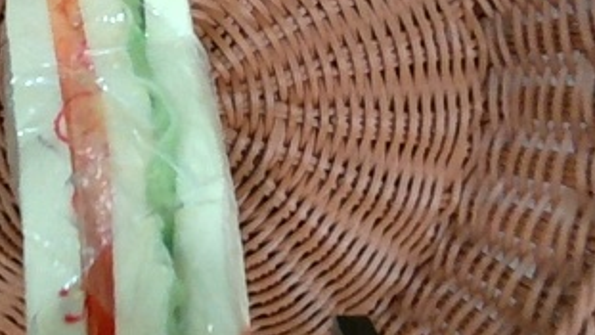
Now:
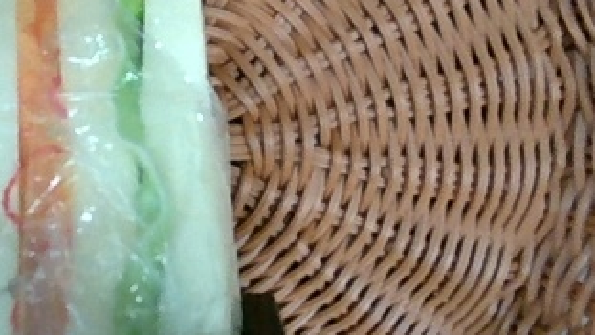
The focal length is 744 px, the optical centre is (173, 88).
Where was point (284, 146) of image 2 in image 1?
[250, 102]
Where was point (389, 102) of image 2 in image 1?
[333, 63]
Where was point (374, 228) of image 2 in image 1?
[326, 166]
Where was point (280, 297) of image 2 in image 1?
[254, 226]
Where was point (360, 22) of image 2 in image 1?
[307, 0]
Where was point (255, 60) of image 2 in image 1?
[225, 34]
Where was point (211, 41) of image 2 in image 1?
[192, 15]
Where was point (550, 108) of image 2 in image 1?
[466, 64]
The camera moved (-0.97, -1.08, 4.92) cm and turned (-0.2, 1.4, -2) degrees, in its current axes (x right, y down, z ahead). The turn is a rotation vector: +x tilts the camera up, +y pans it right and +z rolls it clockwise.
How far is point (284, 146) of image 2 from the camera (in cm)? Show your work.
In image 1: (250, 102)
Lens distortion: small
Corrected for the turn = (250, 102) rotated by (0.2, -1.4, 2) degrees = (231, 102)
Shift in x = 231 - 284 = -53 px
Pixels from centre = 231 - 173 = 58 px
Depth = (focal length · move right - pixels from centre · move ahead) / shift = (744 · (-0.97) - 58 · 4.92) / (-53) = (-721.68 - 285.36) / (-53) = -1007.04 / (-53) = 19.0 cm
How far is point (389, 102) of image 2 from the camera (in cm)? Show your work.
In image 1: (333, 63)
Lens distortion: small
Corrected for the turn = (333, 63) rotated by (0.2, -1.4, 2) degrees = (315, 66)
Shift in x = 315 - 389 = -74 px
Pixels from centre = 315 - 173 = 142 px
Depth = (focal length · move right - pixels from centre · move ahead) / shift = (744 · (-0.97) - 142 · 4.92) / (-74) = (-721.68 - 698.64) / (-74) = -1420.32 / (-74) = 19.2 cm
